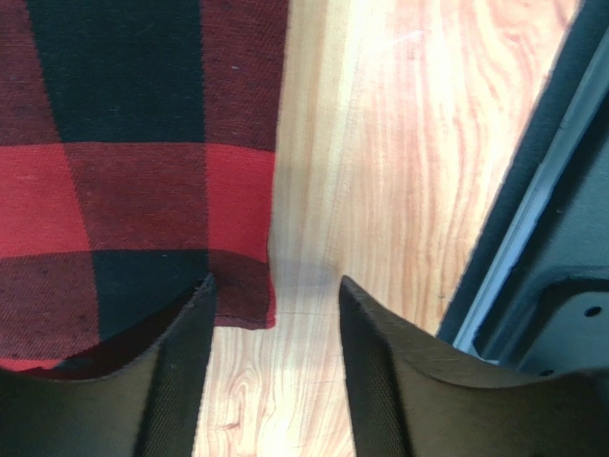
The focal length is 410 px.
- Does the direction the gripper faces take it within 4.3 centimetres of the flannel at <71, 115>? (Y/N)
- N
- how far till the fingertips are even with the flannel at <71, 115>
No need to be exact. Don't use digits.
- One centimetre
